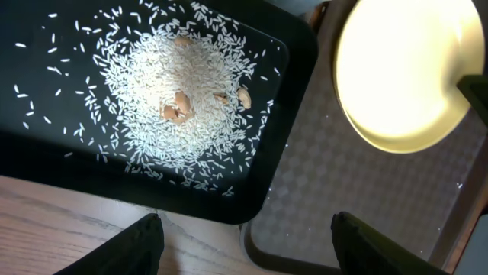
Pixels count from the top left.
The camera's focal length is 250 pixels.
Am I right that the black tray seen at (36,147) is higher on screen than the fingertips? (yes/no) Yes.
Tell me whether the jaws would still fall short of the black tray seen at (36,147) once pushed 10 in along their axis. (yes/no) No.
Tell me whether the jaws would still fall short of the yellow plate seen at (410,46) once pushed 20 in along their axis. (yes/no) No.
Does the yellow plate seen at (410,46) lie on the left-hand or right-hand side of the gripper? Right.
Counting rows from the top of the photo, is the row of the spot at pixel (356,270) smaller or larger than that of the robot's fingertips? Larger.
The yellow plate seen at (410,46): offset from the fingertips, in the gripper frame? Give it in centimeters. Right: 18.4 cm / up: 4.3 cm / forward: 22.0 cm.
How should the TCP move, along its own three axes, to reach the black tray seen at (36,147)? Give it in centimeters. Left: 18.0 cm / down: 2.8 cm / forward: 11.4 cm.
